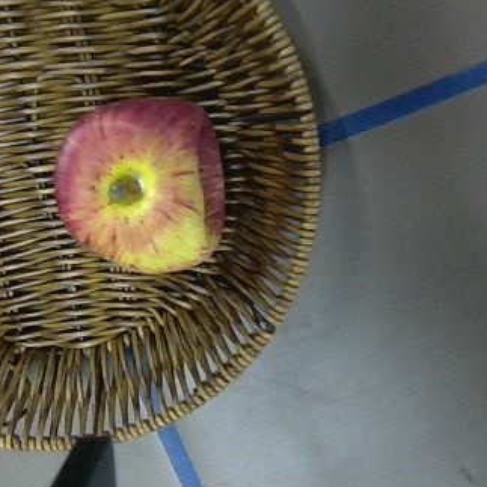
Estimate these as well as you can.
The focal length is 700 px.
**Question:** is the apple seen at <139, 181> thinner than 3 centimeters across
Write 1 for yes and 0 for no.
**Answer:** 0

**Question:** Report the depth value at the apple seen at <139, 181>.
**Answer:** about 26.3 centimeters

